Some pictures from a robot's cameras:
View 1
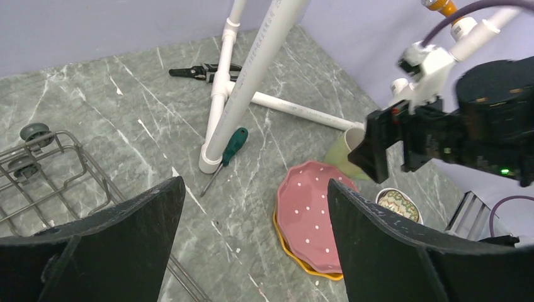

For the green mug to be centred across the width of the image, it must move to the left.
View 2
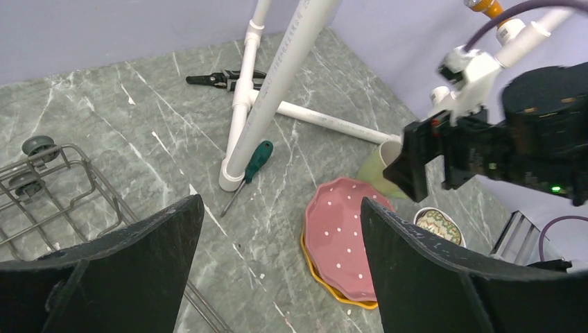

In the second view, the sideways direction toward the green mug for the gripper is right.
